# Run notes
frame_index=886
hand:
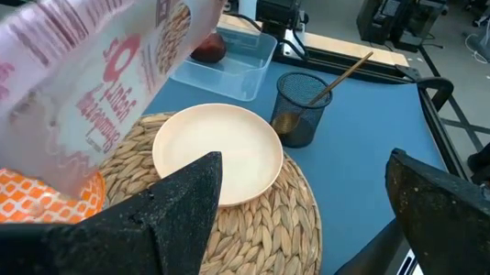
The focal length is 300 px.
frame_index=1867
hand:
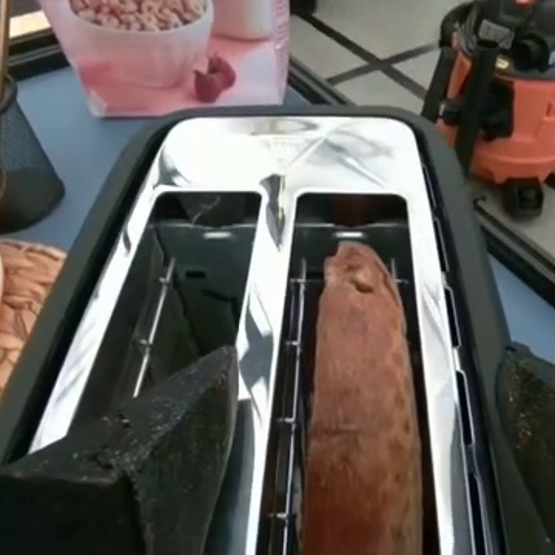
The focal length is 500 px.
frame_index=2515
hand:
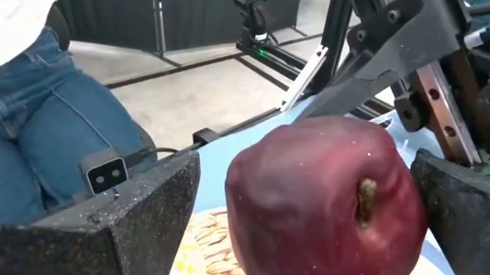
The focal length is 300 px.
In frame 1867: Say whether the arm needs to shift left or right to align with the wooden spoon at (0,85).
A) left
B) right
A
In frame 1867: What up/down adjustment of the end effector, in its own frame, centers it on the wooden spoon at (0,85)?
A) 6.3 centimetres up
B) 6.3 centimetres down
A
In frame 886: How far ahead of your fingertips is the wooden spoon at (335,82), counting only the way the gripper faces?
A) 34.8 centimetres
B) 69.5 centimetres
A
